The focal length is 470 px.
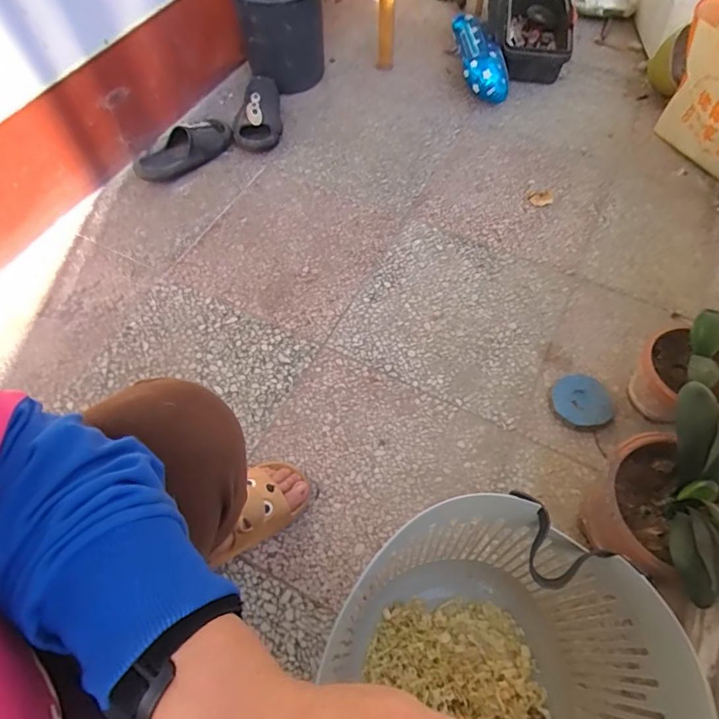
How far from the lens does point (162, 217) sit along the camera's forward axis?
1.144m

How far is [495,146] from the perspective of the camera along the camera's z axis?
50.81 inches

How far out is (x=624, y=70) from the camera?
4.892ft

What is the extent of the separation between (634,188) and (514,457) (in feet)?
2.680

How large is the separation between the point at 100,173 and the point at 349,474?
952mm

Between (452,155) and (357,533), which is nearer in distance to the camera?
(357,533)

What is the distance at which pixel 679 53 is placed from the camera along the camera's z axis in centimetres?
134.3

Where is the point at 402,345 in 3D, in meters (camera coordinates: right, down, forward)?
(0.087, -0.027, 0.959)

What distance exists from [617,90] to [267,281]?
1.213 metres

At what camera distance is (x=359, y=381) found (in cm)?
92.2

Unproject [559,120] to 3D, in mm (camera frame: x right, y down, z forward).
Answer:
(570, -681, 1351)

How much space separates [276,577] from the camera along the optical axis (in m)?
0.764

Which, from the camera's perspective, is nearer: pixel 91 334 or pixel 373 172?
pixel 91 334

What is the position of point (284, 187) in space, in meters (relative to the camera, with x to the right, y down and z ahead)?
(-0.191, -0.439, 1.208)

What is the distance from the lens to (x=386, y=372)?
927 millimetres

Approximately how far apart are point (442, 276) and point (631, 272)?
0.417m

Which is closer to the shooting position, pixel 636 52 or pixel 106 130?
pixel 106 130

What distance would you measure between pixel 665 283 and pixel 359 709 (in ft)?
3.615

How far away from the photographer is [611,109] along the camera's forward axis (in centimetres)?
136.0

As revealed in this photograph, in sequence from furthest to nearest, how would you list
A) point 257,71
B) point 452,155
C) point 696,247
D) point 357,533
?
point 257,71 > point 452,155 > point 696,247 > point 357,533

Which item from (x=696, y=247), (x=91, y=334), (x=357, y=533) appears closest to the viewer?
(x=357, y=533)

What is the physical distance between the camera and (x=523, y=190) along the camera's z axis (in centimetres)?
119.8

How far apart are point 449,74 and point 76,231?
115.7 cm
